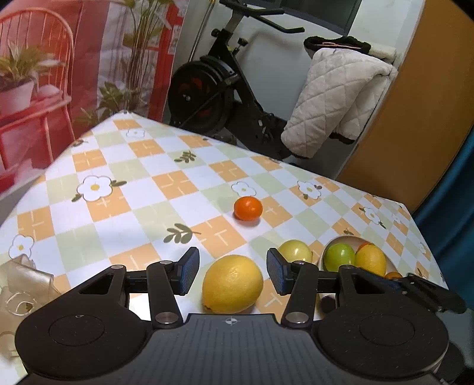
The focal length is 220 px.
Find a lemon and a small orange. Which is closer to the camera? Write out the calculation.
Lemon: pixel (232, 283), depth ≈ 18.6 cm
Small orange: pixel (248, 208), depth ≈ 29.8 cm
Comparison: 18.6 < 29.8
Closer: lemon
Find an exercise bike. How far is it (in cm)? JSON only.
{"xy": [219, 85], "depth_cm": 103.5}
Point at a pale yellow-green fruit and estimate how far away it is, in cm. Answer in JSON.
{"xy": [295, 252], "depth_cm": 24.6}
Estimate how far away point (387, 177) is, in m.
0.591
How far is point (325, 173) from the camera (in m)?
1.255
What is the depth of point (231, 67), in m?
0.995
